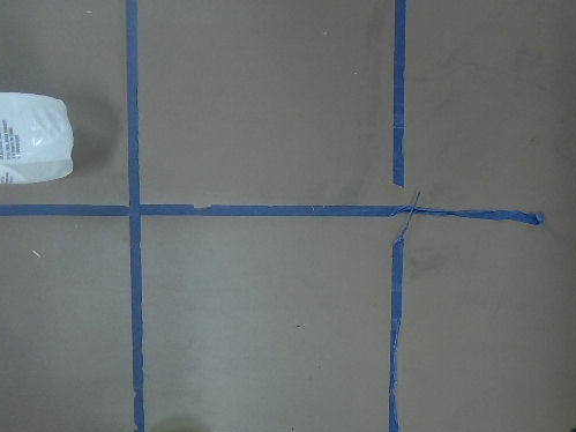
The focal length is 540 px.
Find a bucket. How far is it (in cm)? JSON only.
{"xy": [31, 141], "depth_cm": 42.1}
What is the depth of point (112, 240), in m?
0.496
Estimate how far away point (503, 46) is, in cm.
48.7
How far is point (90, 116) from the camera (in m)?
0.488
